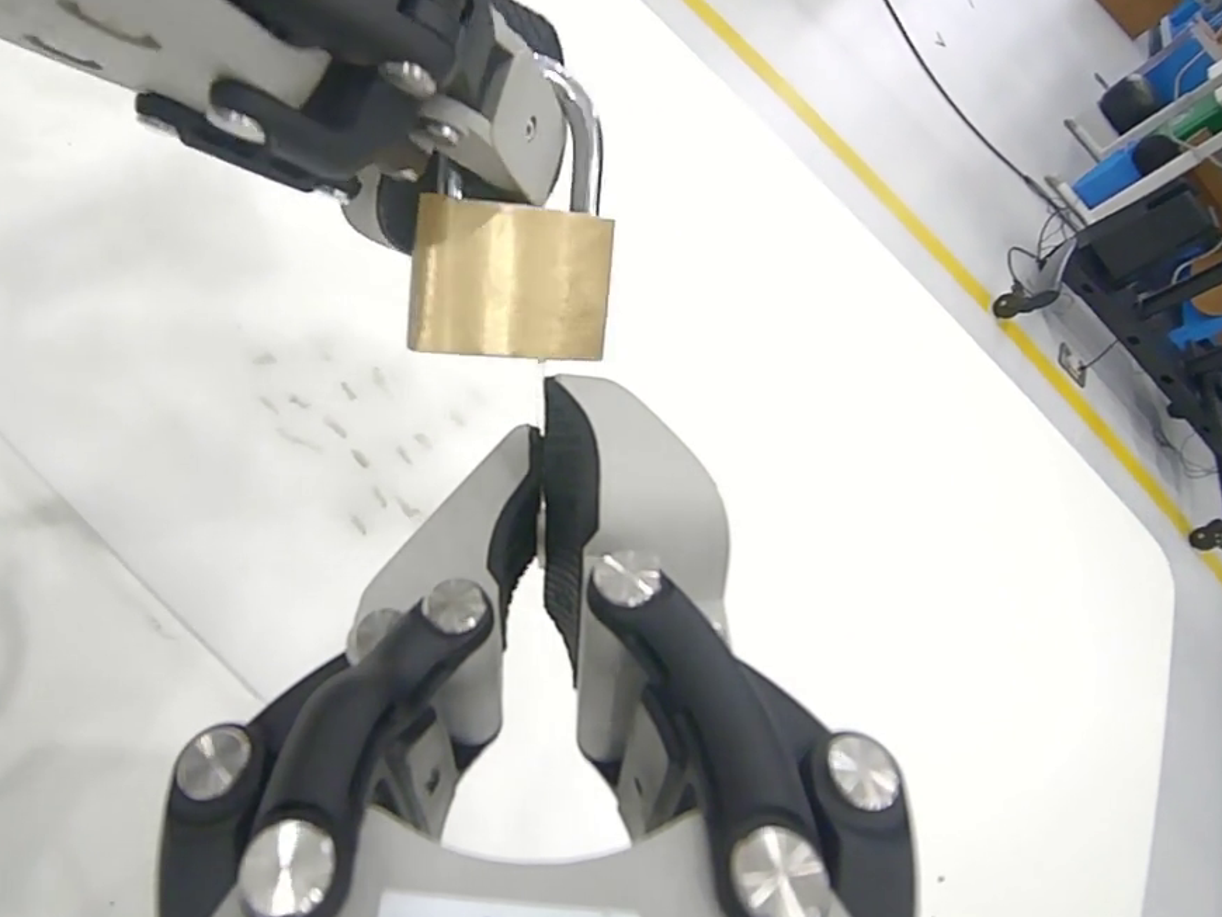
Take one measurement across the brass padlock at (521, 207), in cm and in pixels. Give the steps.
True size ≈ 3.7 cm
Edge pixels: (420, 201), (595, 212)
Apparent size = √((595 − 420)² + (212 − 201)²) = 175 px
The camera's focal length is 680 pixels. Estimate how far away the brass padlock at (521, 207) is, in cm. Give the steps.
Depth = focal length × true size ÷ apparent size = 680 × 3.7 ÷ 175 = 14.4 cm
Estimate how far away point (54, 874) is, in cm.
17.3
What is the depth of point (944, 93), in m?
2.40
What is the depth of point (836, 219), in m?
0.43
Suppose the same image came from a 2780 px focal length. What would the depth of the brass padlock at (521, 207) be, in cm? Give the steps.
Depth = focal length × true size ÷ apparent size = 2780 × 3.7 ÷ 175 = 58.8 cm
